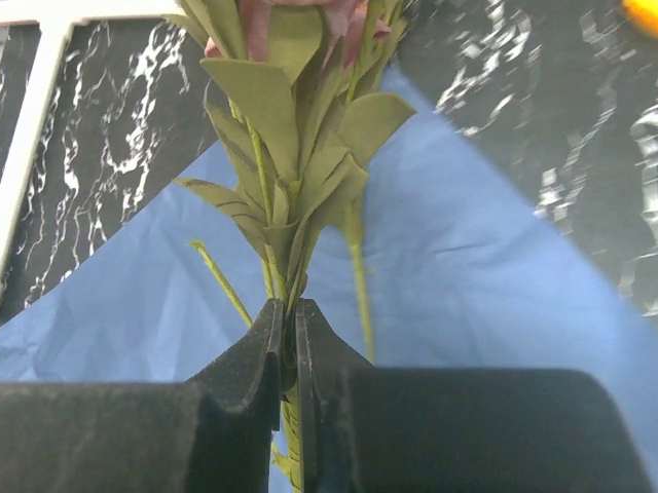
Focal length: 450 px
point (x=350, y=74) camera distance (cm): 15.3
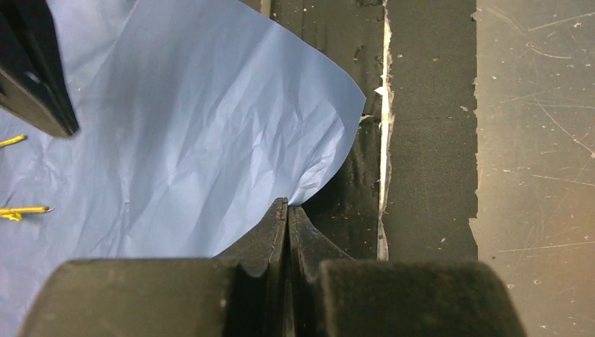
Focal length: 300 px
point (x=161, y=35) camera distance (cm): 25.5
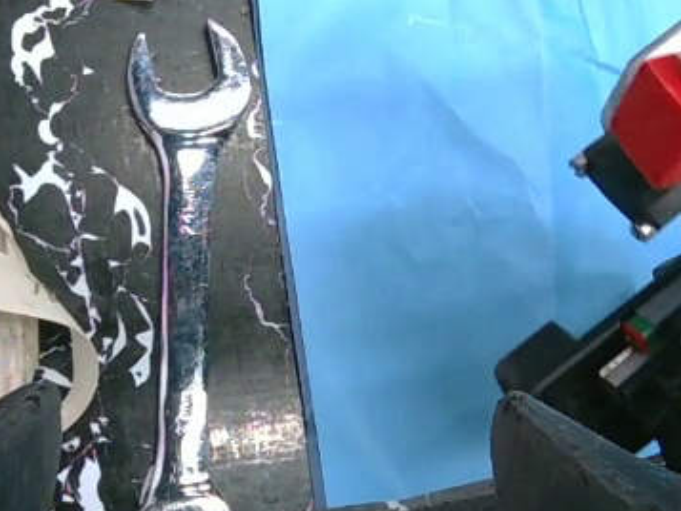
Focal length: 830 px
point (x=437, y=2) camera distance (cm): 34.6
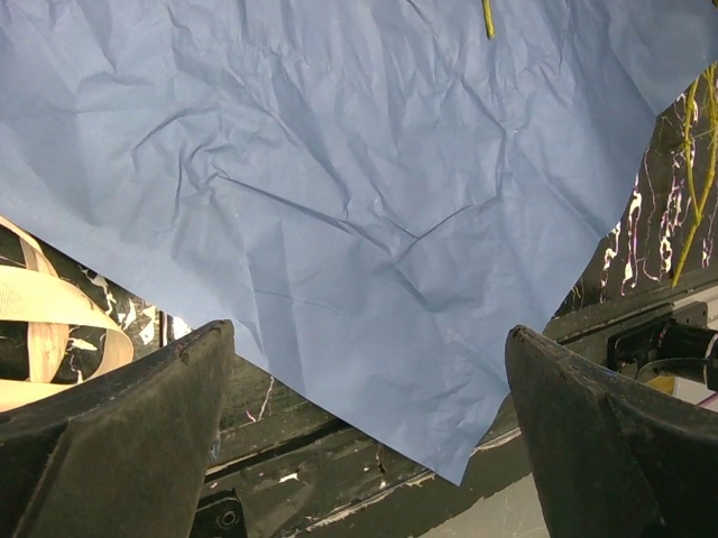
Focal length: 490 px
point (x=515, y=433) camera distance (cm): 45.4
